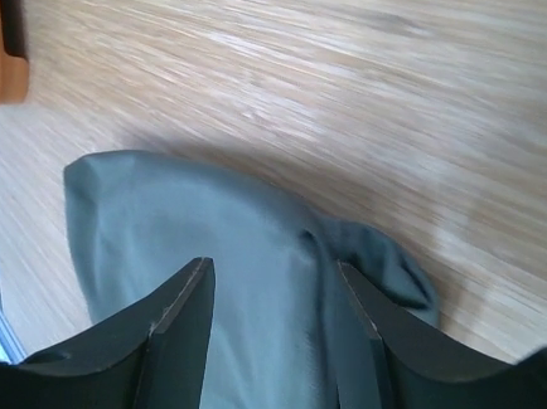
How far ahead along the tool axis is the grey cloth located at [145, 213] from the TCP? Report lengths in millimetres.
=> 78
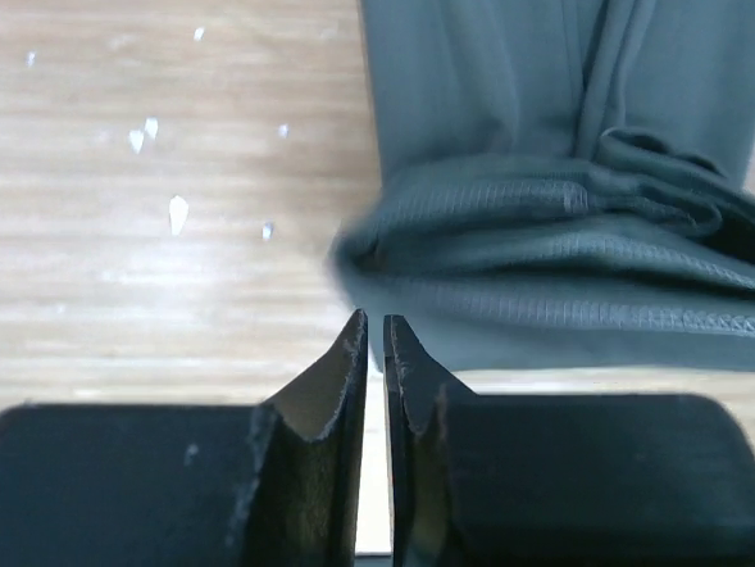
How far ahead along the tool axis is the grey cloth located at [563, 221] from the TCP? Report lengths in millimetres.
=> 95
